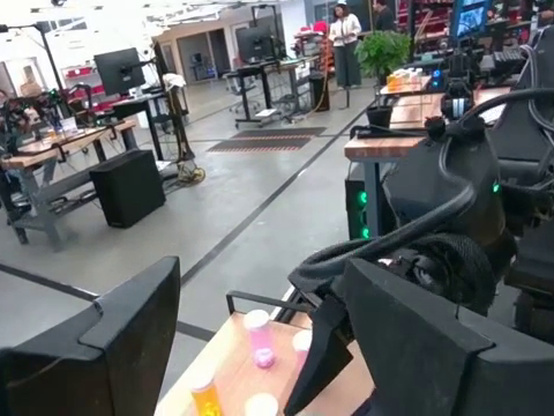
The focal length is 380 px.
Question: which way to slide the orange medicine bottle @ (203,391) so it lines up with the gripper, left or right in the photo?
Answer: right

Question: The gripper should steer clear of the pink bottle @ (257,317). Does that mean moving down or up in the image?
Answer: up

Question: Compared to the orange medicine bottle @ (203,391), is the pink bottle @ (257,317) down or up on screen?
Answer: up

